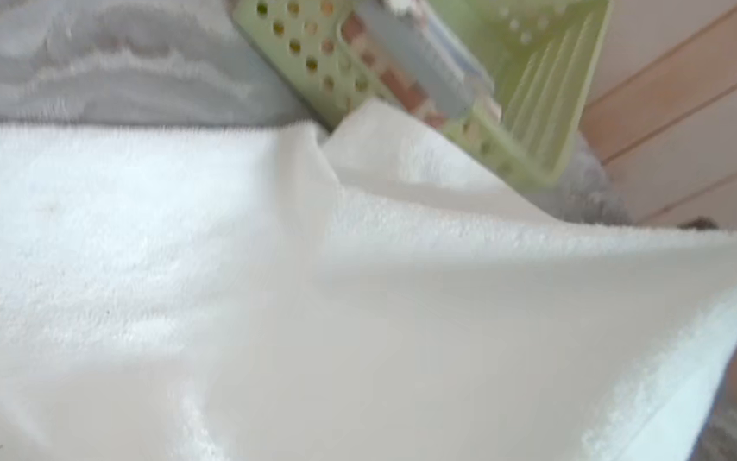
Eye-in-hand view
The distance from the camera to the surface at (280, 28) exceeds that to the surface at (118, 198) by 12.8 cm.
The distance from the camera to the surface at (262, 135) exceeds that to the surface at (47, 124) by 7.9 cm.
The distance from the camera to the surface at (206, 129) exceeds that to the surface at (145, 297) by 7.8 cm.
